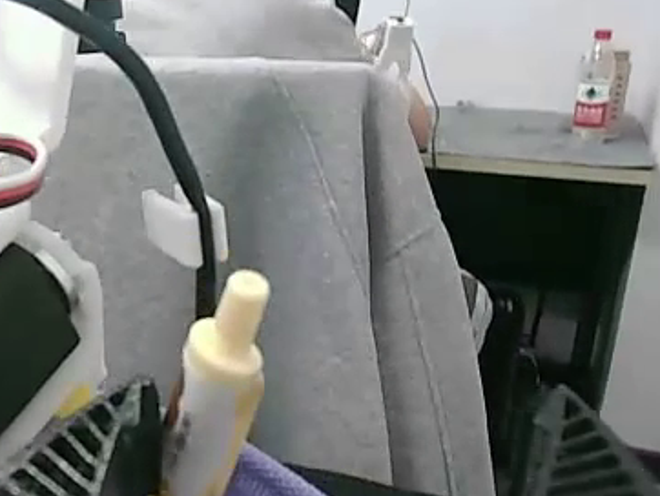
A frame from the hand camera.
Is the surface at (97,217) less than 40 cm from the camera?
Nope.

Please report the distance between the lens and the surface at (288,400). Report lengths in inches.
Approximately 23.5 in.

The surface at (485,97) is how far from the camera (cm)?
Approximately 186.2 cm.

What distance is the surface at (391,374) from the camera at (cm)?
Approximately 59.2 cm.

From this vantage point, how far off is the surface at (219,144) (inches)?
Approximately 22.6 in.

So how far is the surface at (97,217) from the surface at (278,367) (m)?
Approximately 0.171 m.

